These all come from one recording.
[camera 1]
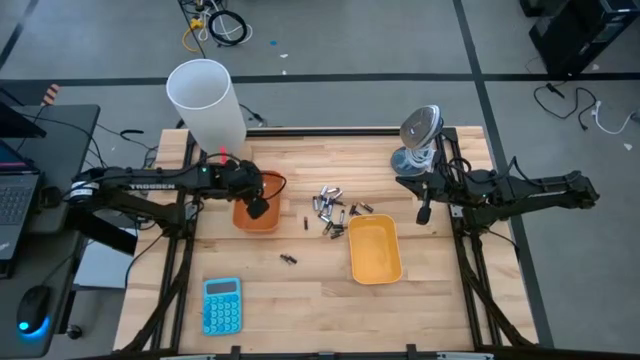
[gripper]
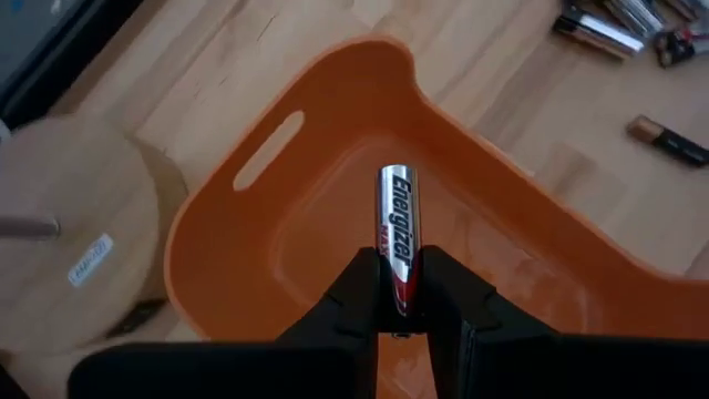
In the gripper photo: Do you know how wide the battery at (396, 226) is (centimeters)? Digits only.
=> 1.2
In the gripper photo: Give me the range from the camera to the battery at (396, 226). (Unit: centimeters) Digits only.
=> 10.3
